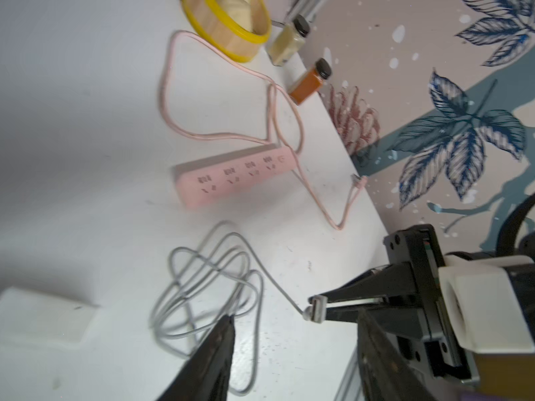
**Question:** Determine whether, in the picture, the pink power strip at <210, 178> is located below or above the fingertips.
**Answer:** above

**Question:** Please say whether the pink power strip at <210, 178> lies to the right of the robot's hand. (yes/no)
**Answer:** no

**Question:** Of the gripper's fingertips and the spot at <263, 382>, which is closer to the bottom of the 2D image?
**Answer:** the spot at <263, 382>

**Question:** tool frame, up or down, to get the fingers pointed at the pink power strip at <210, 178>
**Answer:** down

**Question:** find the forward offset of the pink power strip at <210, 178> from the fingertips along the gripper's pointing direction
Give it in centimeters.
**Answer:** 22.6 centimeters

